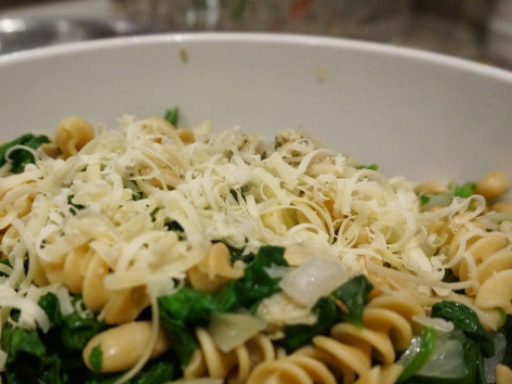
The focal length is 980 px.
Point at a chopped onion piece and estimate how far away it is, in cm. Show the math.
Location: (314, 280)
Endpoints: (283, 290), (345, 269)
Apparent span = sqrt((345 - 283)^2 + (290 - 269)^2) = 65 px
Actual span: about 1.6 cm
Depth = focal length * actual span / apparent span = 980 * 1.6 / 65 = 24.1 cm
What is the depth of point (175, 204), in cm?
24.6
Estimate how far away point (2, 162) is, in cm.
30.7
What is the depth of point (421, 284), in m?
0.249
